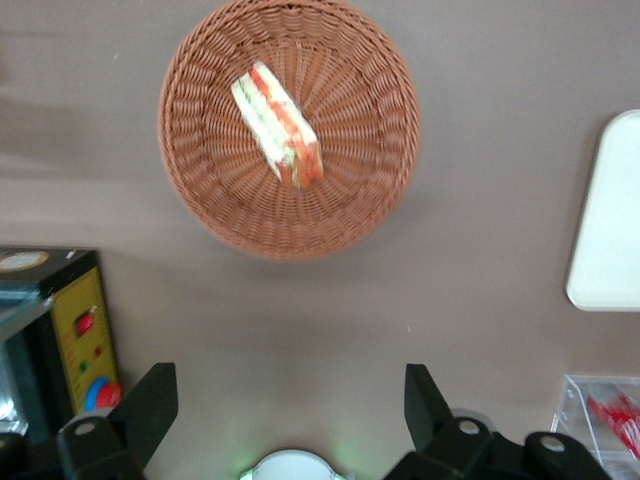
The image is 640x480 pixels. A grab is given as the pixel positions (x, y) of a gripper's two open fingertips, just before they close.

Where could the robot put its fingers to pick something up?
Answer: [[255, 147], [305, 110]]

